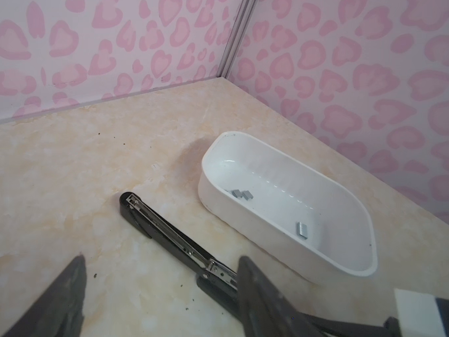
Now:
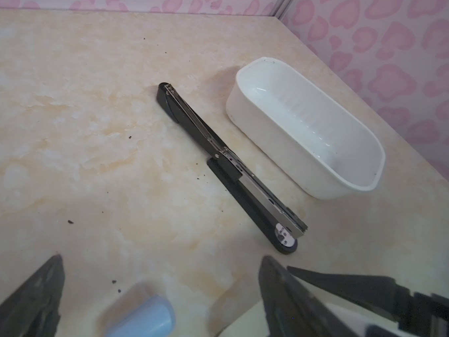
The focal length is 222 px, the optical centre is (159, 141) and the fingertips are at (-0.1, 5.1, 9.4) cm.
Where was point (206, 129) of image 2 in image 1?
[183, 239]
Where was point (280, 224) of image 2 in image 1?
out of view
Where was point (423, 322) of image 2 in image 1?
out of view
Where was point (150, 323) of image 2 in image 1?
out of view
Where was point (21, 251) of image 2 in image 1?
out of view
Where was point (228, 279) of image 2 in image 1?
out of view
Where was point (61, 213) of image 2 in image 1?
out of view
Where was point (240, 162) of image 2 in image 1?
[232, 274]
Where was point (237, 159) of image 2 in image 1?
[228, 270]
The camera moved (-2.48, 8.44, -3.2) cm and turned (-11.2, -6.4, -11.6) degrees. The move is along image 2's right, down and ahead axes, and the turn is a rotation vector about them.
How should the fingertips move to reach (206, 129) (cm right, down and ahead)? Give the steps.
In image 1: (183, 239)
Lens distortion: small, but non-square pixels can throw off triangulation
Estimated depth: about 33.5 cm
Right of the camera = (x - centre x) * depth / focal length = (206 - 159) * 33.5 / 222 = 7.1 cm
Down from the camera = (y - centre y) * depth / focal length = (129 - 141) * 33.5 / 222 = -1.8 cm
Offset = (right, down, depth) - fingertips = (7.1, -1.8, 33.5) - (-0.1, 5.1, 9.4) = (7.2, -6.9, 24.1) cm
Between the fingers? no
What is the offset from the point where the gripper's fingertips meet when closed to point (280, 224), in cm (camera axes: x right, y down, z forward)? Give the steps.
In image 1: out of view, so can't triangulate
Estimated depth: about 28.5 cm
Right of the camera: about 15.6 cm
Down from the camera: about 10.0 cm
Offset = (right, down, depth) - fingertips = (15.6, 10.0, 28.5) - (-0.1, 5.1, 9.4) = (15.7, 4.9, 19.1) cm
Between the fingers? no
